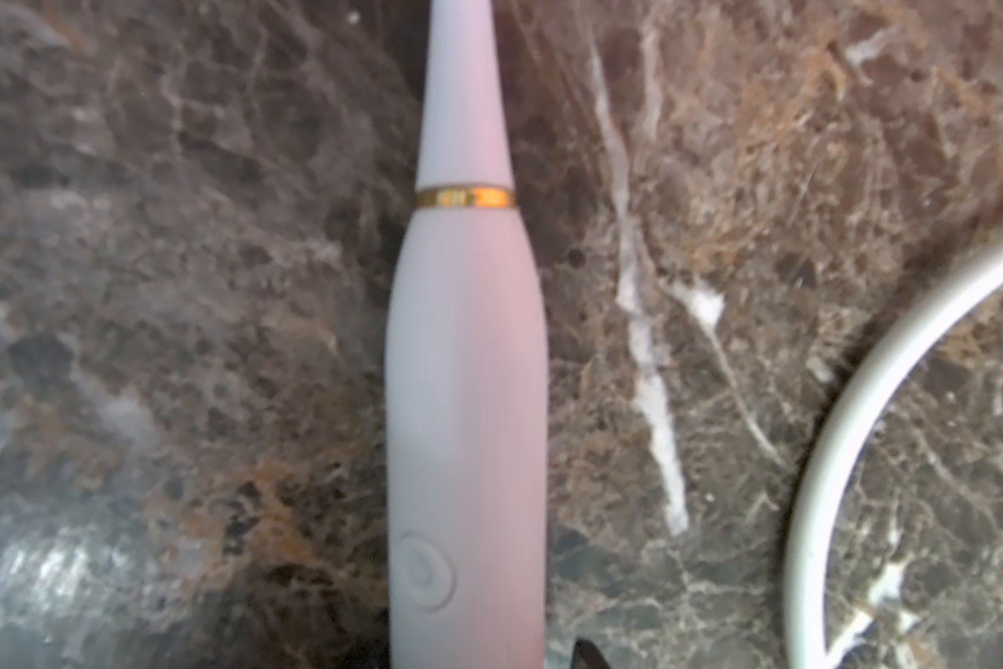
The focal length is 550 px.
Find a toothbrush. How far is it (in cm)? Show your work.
Location: (466, 315)
Opposite edges: (385, 371), (547, 371)
Size in pixels = 547 - 385 = 162 px
True size ≈ 2.4 cm
Distance from the camera = focal length × true size / size in pixels = 550 × 2.4 / 162 = 8.1 cm
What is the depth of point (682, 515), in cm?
10.9
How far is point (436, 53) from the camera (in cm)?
7.9
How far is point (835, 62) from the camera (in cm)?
10.3
